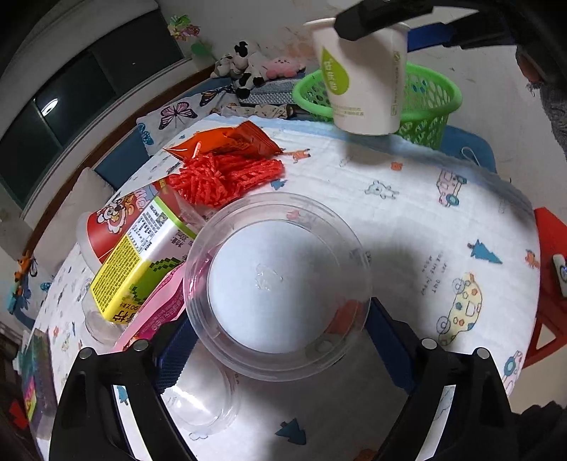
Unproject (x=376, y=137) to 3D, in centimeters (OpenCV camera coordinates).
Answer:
(10.4, -11.6, 20.8)

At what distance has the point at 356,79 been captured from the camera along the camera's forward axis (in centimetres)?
10.0

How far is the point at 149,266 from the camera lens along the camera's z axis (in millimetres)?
129

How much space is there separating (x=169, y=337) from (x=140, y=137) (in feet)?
4.113

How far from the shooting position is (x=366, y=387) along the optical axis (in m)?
0.092

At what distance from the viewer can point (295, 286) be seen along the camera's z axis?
0.096 m

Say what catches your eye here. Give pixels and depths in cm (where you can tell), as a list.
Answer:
- orange packet (227, 142): 18.5 cm
- clear plastic bowl (278, 284)
- red snack can (117, 220): 15.8 cm
- pink wrapper (156, 312): 10.4 cm
- red stool (549, 270)
- cartoon-print tablecloth (425, 220): 13.7 cm

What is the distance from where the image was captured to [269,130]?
0.963 ft

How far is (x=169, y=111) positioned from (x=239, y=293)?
120.9 cm

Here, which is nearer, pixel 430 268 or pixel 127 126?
pixel 430 268

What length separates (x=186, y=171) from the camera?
0.544 ft

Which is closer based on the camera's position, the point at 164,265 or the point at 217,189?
the point at 164,265

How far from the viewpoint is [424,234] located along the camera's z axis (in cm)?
13.2

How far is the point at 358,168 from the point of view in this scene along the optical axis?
18.9cm

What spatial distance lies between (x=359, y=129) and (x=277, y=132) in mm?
177

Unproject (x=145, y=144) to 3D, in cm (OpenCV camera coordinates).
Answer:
(-72.5, -51.1, 90.5)

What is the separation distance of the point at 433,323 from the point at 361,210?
0.324 feet
